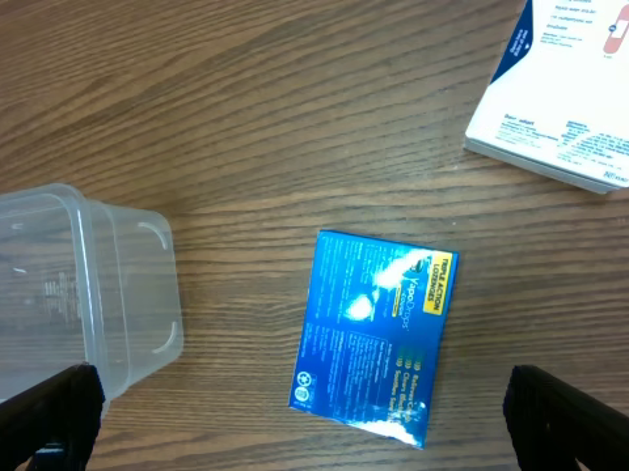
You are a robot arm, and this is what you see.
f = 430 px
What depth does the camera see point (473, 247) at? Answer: about 259 mm
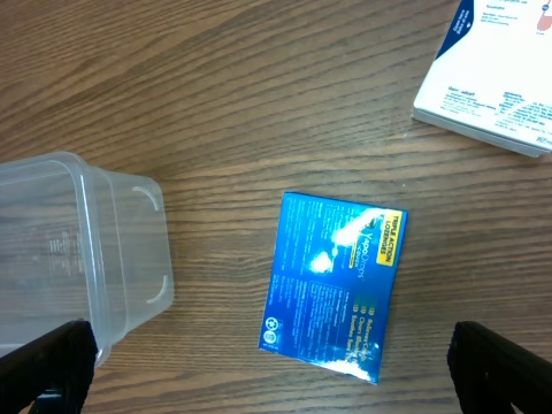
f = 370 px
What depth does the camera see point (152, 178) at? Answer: about 313 mm
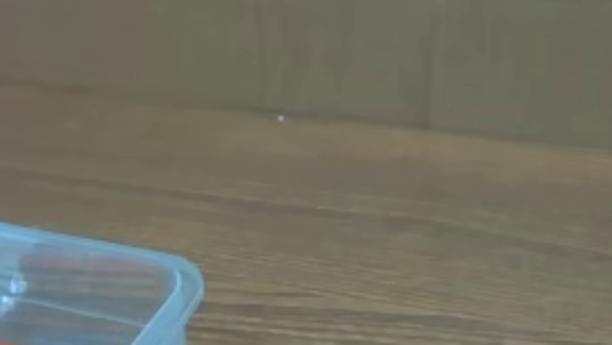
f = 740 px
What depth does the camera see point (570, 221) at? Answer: about 493 mm
